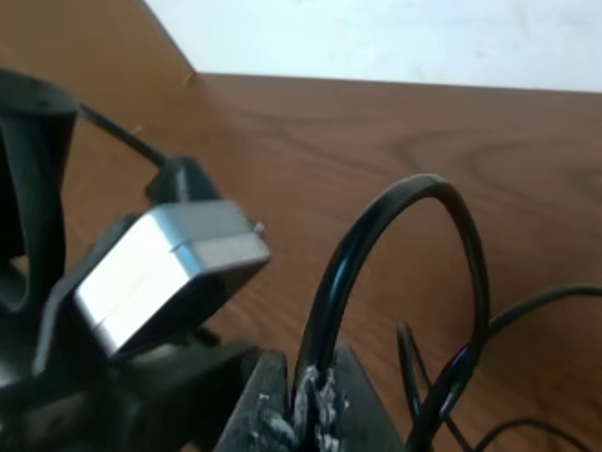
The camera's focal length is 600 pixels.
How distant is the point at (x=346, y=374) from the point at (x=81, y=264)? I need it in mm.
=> about 119 mm
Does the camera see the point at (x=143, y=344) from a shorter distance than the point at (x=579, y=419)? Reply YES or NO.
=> YES
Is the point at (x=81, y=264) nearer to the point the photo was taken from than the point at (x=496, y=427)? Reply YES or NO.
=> YES
